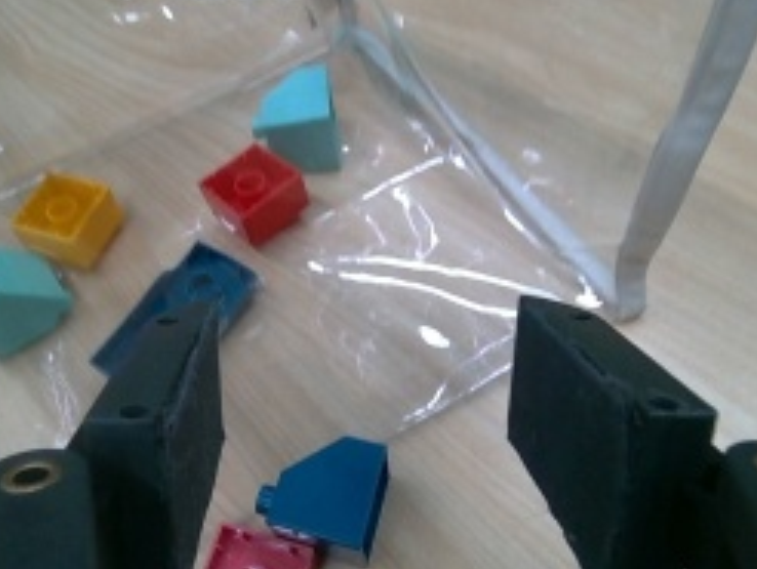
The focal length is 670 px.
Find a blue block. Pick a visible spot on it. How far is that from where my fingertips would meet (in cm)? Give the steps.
Where the fingertips would meet: pixel (365, 340), depth ≈ 11.2 cm
Blue block: pixel (321, 509), depth ≈ 19.2 cm
Ahead = object depth - fingertip depth = 19.2 - 11.2 = 8.0 cm
Right of the fingertips ≈ -0.6 cm
Down from the fingertips ≈ 5.3 cm
Distance = sqrt(ahead^2 + right^2 + down^2) = sqrt(8.0^2 + (-0.6)^2 + 5.3^2) = 9.6 cm
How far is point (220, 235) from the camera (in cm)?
28.6
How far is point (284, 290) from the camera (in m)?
0.268
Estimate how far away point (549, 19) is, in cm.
33.0
